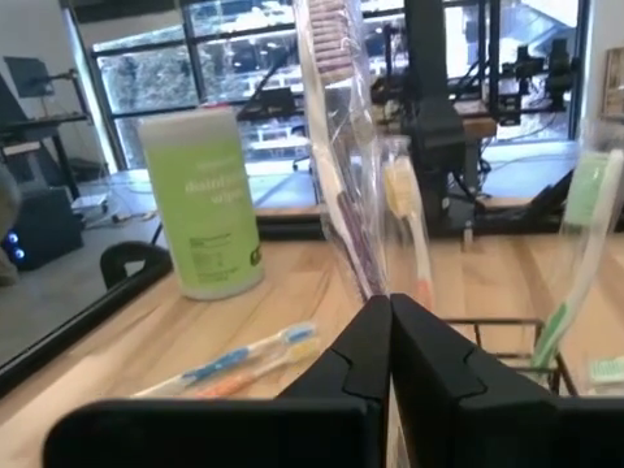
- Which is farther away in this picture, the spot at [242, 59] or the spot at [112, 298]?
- The spot at [242, 59].
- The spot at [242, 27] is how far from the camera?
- 449 centimeters.
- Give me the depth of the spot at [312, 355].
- 38 centimeters.
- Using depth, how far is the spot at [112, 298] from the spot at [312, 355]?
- 28 centimeters.
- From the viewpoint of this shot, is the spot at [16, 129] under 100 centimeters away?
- No.
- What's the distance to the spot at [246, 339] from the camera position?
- 43 centimeters.
